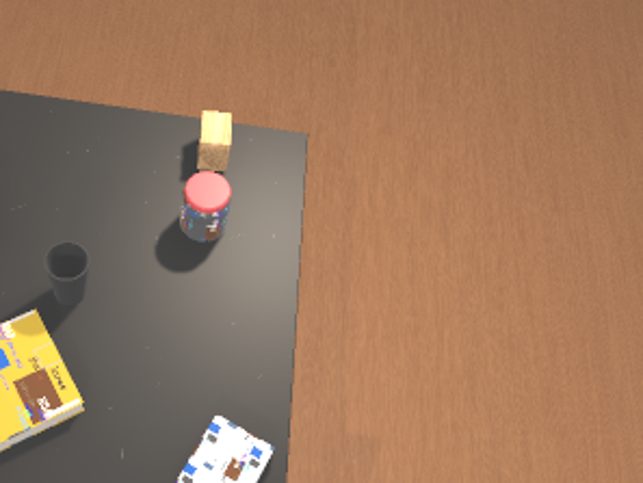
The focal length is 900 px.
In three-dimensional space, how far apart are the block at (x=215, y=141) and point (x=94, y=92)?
1.22 meters
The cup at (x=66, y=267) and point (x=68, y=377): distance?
0.18 meters
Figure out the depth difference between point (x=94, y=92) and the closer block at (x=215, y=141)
1.08 meters
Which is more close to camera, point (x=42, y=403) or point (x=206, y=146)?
point (x=42, y=403)
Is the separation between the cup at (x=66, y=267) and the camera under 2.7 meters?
yes
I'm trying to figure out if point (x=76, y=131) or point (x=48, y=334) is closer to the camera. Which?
point (x=48, y=334)
